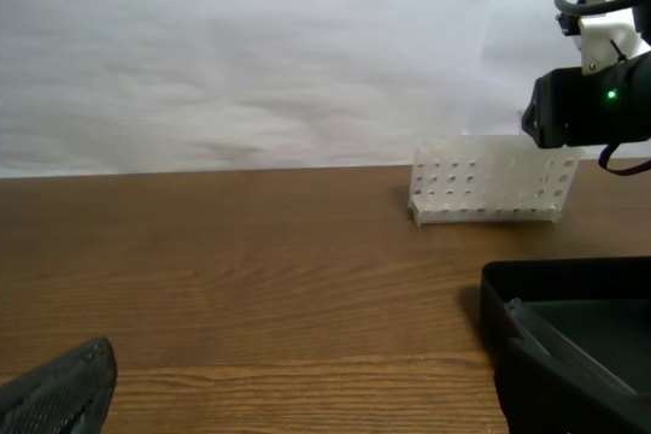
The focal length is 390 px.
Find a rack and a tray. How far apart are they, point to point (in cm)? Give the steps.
Rack: at (486, 181), depth ~ 45.9 cm
Tray: at (582, 326), depth ~ 33.4 cm
Difference in the image plane ~ 13.9 cm
Depth difference = 45.9 - 33.4 = 12.5 cm
Distance = sqrt(difference in the image plane**2 + depth difference**2) = sqrt(13.9**2 + 12.5**2) = 18.7 cm
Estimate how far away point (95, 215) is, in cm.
52.6
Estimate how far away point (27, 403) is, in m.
0.071
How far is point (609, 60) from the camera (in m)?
0.313
